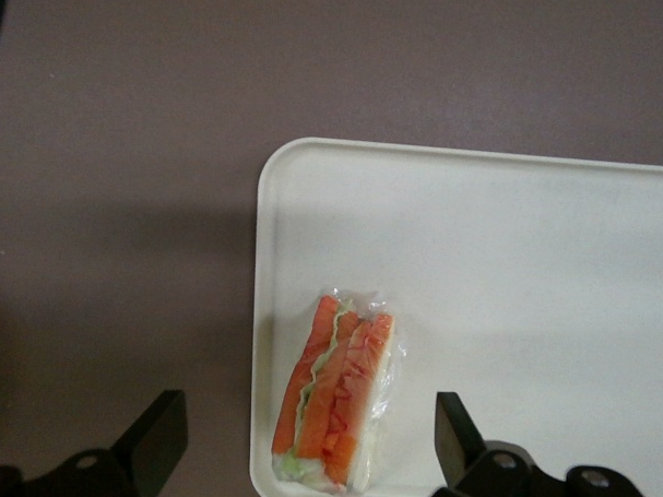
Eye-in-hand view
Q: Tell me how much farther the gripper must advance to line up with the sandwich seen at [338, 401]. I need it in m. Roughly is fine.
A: 0.05
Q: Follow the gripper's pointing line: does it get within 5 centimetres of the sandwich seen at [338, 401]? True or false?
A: true
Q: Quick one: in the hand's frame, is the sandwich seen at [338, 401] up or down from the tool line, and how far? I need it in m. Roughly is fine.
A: 0.03 down
